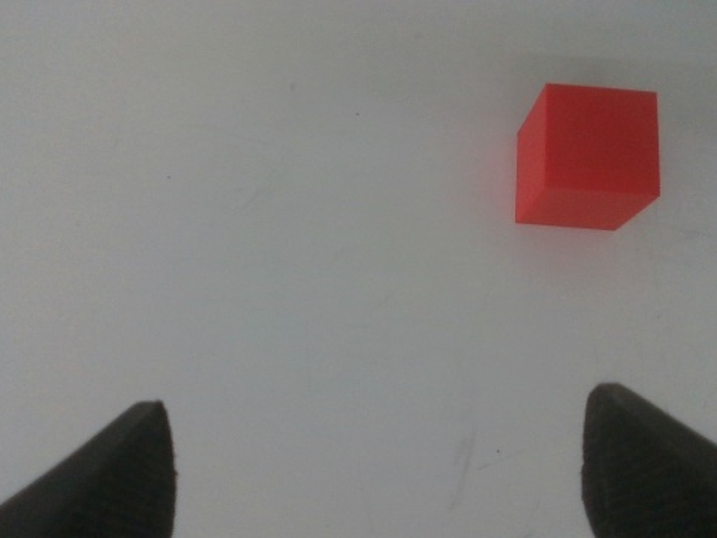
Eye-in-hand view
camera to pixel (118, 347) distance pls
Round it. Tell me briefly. Pixel (118, 347) sits 13 in from the camera.
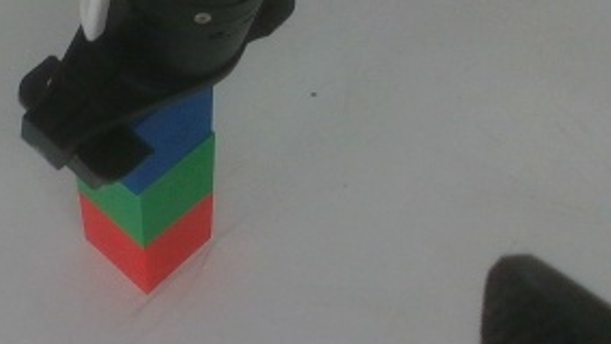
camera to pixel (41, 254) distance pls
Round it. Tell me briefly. Pixel (41, 254) sits 21 in from the camera.
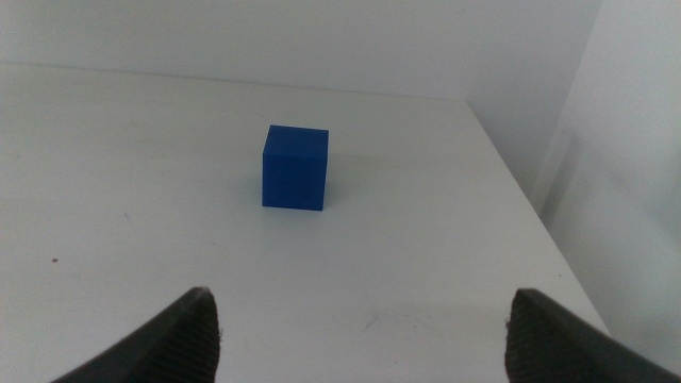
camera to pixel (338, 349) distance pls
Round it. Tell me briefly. Pixel (338, 349) sits 12 in from the camera.
